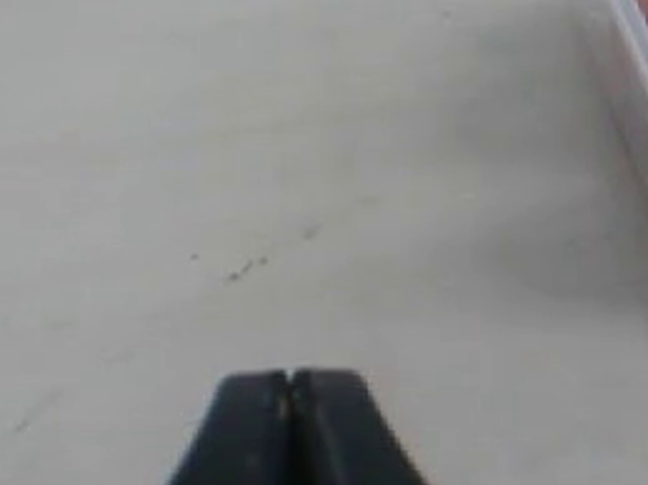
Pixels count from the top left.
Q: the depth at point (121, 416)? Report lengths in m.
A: 0.334 metres
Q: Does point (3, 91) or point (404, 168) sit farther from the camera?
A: point (3, 91)
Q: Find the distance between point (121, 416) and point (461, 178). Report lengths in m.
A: 0.131 metres
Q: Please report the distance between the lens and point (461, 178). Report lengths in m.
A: 0.390 metres
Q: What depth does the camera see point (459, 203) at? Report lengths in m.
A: 0.381 metres
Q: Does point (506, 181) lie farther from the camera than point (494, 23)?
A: nope
